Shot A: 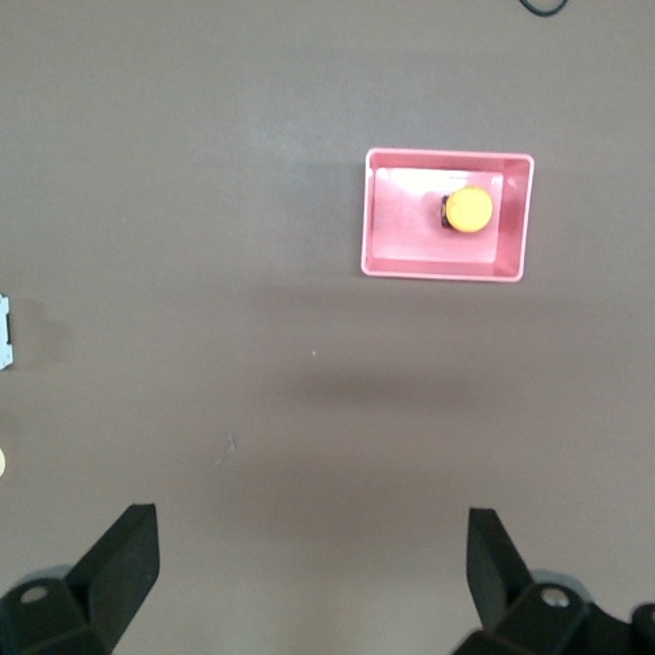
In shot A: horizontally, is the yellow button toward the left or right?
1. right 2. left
1. right
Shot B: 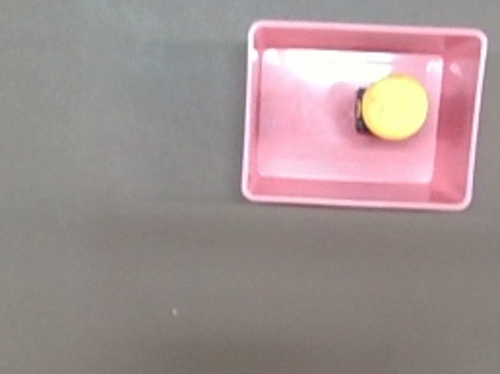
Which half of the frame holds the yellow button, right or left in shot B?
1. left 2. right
2. right
